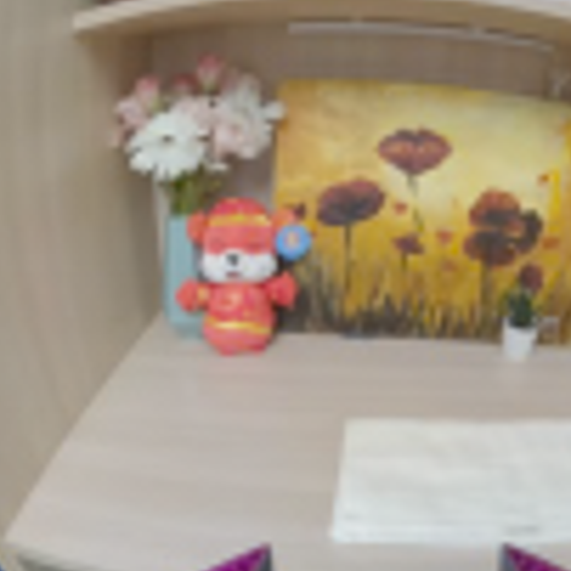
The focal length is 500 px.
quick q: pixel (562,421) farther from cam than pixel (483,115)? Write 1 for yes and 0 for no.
0
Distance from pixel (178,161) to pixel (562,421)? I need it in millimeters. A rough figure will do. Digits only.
604
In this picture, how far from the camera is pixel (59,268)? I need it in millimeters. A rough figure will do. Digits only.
579
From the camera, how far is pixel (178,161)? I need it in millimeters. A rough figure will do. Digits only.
637
